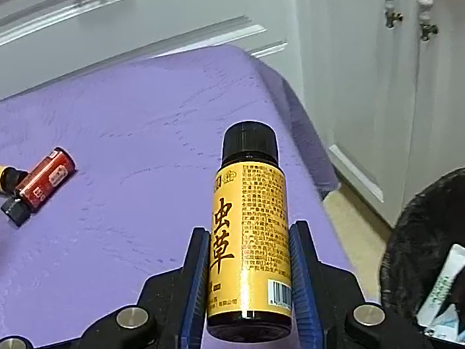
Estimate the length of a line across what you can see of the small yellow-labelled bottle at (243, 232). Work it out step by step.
True size ≈ 2.2 cm
Endpoints: (210, 232), (288, 232)
Size in the image = 288 - 210 = 78 px
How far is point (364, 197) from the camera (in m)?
1.022
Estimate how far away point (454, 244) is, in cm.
37.0
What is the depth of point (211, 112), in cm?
35.9
